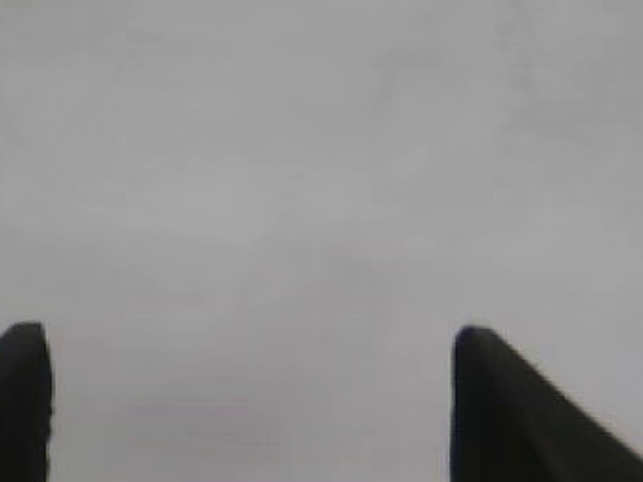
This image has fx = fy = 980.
Tell me the distance between the camera and the spot at 224,444.
A) 174 mm B) 352 mm
Answer: B
How far is the spot at 79,268 from me, looking through this camera?
A) 155 mm B) 243 mm C) 597 mm D) 381 mm
Answer: D
Work out how far the spot at 129,268 is from the spot at 487,272.
A) 139 mm B) 239 mm
Answer: A
